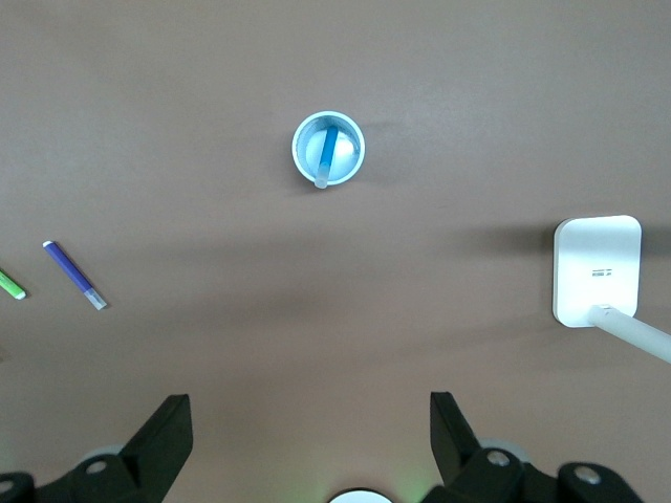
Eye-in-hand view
Q1. Quick one: depth of the surface at (34, 91)? [meters]
A1. 0.592 m, roughly.

Q2. How much distance separates the camera from the surface at (459, 344)? [meters]
A2. Depth: 0.648 m.

Q3. Checking: how far is the surface at (163, 282) from my camera right now? [meters]
A3. 0.644 m.

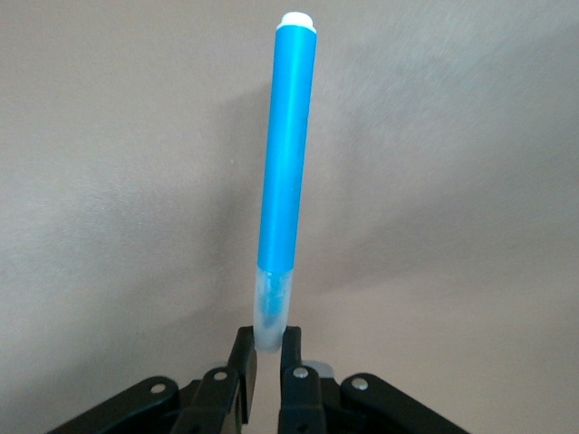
Q4. Quick one: depth of the surface at (535, 380)? [meters]
A4. 0.244 m, roughly.

Q5. How much distance separates the camera from the surface at (455, 287)? [meters]
A5. Depth: 0.230 m.

Q6. Checking: how far is the surface at (361, 240) from my camera right now? [meters]
A6. 0.222 m.

